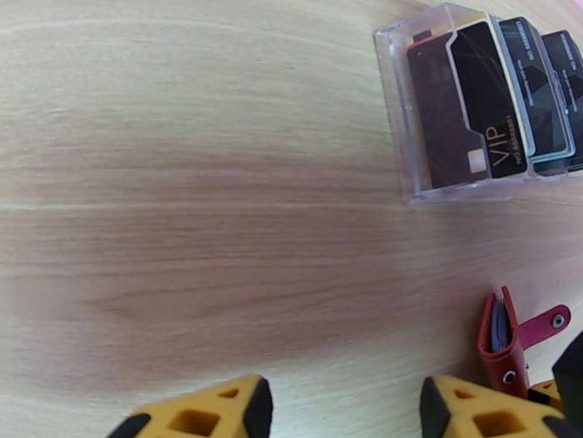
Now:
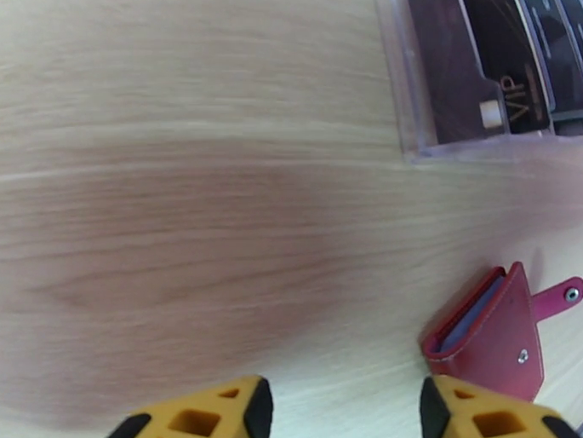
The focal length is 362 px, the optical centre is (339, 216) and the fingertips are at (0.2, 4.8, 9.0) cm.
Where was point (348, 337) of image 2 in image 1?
[354, 352]
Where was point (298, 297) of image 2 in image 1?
[311, 316]
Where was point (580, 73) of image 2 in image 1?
[559, 118]
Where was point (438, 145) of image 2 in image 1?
[432, 189]
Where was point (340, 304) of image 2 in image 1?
[346, 323]
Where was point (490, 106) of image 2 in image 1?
[476, 154]
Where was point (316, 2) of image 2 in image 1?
[327, 64]
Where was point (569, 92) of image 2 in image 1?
[549, 136]
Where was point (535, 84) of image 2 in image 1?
[515, 133]
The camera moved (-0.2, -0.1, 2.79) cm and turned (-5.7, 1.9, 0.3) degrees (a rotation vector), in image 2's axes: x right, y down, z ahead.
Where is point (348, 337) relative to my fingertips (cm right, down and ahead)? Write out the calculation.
In image 1: (354, 352)
Lens distortion: too large to triangulate
Depth ~ 13.7 cm
Right of the camera ~ 0.3 cm
Down from the camera ~ 4.8 cm
From the fingertips = (right, down, depth) - fingertips = (0.3, 4.8, 13.7) - (0.2, 4.8, 9.0) = (0.1, 0.0, 4.7) cm
Would closing now pinch that exact spot? no
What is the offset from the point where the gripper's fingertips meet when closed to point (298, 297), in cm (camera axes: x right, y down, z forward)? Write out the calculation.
In image 1: (311, 316)
Lens distortion: small
Corrected for the turn = (311, 316) rotated by (5.7, -1.9, -0.3) degrees = (300, 279)
Shift in y = 279 - 297 = -18 px
Pixels from centre = 279 - 216 = 63 px
Depth = (focal length * move down - pixels from centre * move ahead) / shift = (362 * (-0.1) - 63 * 2.79) / (-18) = (-36.2 - 175.77) / (-18) = -211.97 / (-18) = 11.8 cm
Right of the camera = (x - centre x) * depth / focal length = (298 - 339) * 11.8 / 362 = -1.3 cm
Down from the camera = (y - centre y) * depth / focal length = (297 - 216) * 11.8 / 362 = 2.6 cm
From the fingertips = (right, down, depth) - fingertips = (-1.3, 2.6, 11.8) - (0.2, 4.8, 9.0) = (-1.5, -2.2, 2.8) cm
Would closing now pinch that exact spot? no
